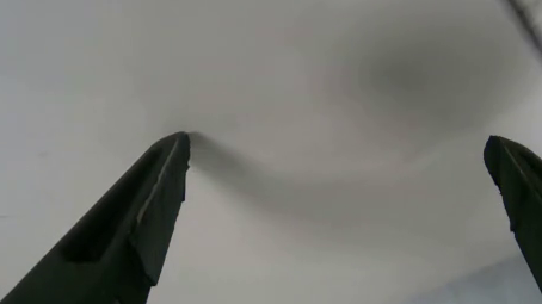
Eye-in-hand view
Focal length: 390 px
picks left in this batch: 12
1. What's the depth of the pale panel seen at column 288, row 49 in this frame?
14 cm
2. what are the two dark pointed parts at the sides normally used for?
gripping and holding objects
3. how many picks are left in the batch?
12 picks
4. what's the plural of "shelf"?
shelves
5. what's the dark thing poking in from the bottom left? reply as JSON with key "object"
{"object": "gripper finger"}
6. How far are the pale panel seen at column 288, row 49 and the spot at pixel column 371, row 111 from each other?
6 cm
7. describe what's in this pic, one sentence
Two dark gripper fingers reach in from the left and right over a plain, pale surface with soft shadows on it.
